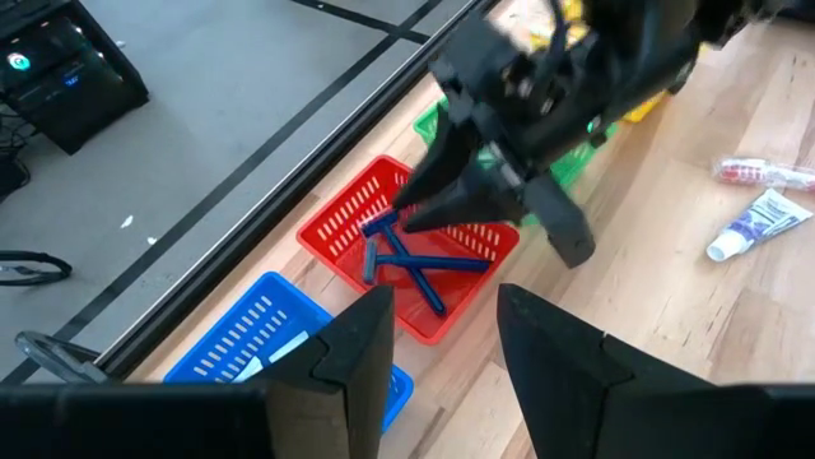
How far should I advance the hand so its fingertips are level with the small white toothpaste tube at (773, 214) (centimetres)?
23 cm
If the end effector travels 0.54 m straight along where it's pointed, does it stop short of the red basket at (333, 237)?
no
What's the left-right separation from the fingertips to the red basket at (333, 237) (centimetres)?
8 cm left
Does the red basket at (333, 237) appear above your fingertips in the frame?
yes
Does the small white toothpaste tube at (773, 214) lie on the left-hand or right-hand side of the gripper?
right
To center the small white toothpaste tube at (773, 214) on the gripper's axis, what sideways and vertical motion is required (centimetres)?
29 cm right, 5 cm down
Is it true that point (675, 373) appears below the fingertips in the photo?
yes
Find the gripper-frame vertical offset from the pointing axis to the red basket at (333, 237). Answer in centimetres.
8 cm down
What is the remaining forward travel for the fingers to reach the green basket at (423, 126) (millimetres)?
316 mm
